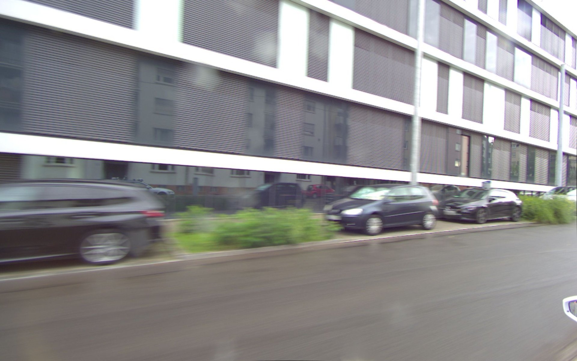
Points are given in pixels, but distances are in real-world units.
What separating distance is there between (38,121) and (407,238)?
11168 millimetres

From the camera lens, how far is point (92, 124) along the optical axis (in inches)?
366

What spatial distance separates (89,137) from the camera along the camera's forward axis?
9408 millimetres

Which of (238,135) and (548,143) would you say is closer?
(238,135)

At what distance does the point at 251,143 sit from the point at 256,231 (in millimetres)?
5995

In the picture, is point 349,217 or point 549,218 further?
point 549,218

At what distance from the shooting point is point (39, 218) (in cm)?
478

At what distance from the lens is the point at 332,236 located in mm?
7811

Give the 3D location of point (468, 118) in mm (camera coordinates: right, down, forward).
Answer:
(12043, -4173, 20109)

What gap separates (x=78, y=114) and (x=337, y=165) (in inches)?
397

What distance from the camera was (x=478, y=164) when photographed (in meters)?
20.7

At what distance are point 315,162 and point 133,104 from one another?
24.5ft

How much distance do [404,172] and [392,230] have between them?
795 centimetres

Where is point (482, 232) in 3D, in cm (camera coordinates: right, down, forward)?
(616, 153, 949)

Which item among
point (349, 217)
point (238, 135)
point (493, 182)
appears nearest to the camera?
point (349, 217)

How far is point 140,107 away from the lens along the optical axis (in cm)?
1002

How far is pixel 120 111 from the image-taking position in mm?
9788

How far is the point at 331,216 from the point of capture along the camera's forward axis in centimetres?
901

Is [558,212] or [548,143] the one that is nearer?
[558,212]

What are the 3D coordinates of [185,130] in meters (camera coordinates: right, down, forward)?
(-3.82, -1.83, 10.75)

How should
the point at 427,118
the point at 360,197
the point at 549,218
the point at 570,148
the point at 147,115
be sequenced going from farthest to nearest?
the point at 570,148 > the point at 427,118 > the point at 549,218 > the point at 147,115 > the point at 360,197

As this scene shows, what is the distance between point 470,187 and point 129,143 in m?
20.1

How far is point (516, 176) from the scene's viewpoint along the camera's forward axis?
2360 centimetres
